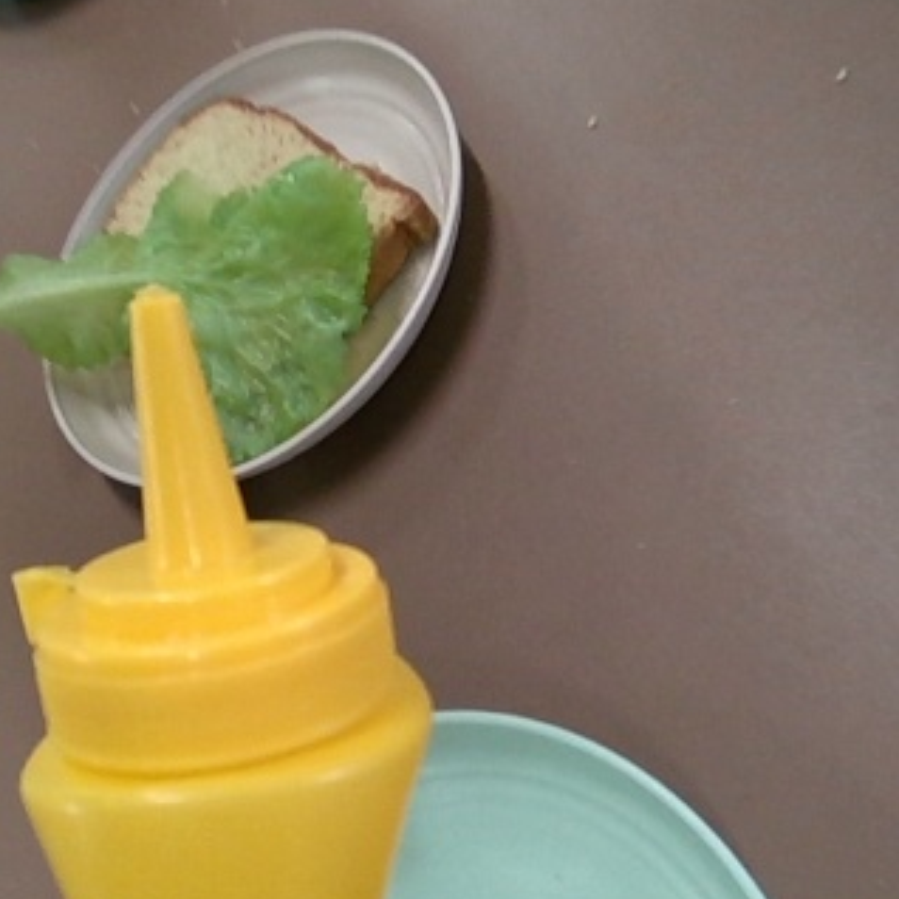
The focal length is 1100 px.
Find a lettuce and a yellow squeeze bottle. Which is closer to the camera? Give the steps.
Lettuce: pixel (267, 261), depth ≈ 38.4 cm
Yellow squeeze bottle: pixel (219, 778), depth ≈ 9.5 cm
Compare the depths: 9.5 < 38.4
Closer: yellow squeeze bottle
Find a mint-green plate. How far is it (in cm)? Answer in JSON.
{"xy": [563, 883], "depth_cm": 29.2}
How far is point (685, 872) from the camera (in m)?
0.271
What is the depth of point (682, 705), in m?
0.300
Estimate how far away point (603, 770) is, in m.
0.282
